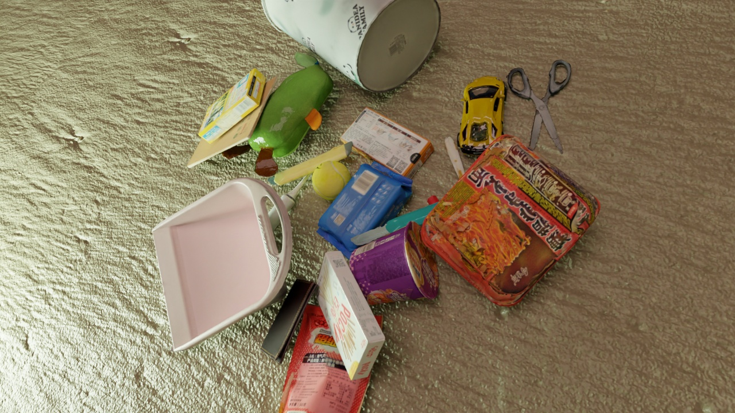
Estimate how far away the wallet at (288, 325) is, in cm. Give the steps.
Edges: (306, 280), (271, 357)
Physical size: about 12.6 cm
Apparent size = sqrt((306 - 271)^2 + (357 - 280)^2) = 85 px
Focal length: about 530 px
Distance = focal length * physical size / apparent size = 530 * 12.6 / 85 = 78.6 cm
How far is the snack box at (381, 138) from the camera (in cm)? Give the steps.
Edges: (352, 123), (424, 162)
Physical size: about 13.9 cm
Apparent size = sqrt((424 - 352)^2 + (162 - 123)^2) = 82 px
Distance = focal length * physical size / apparent size = 530 * 13.9 / 82 = 89.8 cm
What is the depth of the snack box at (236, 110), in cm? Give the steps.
Edges: (199, 136), (265, 79)
Physical size: about 16.1 cm
Apparent size = sqrt((265 - 199)^2 + (136 - 79)^2) = 87 px
Distance = focal length * physical size / apparent size = 530 * 16.1 / 87 = 98.1 cm
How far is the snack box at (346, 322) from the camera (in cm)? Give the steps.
Edges: (324, 255), (371, 368)
Physical size: about 16.6 cm
Apparent size = sqrt((371 - 324)^2 + (368 - 255)^2) = 122 px
Distance = focal length * physical size / apparent size = 530 * 16.6 / 122 = 72.1 cm
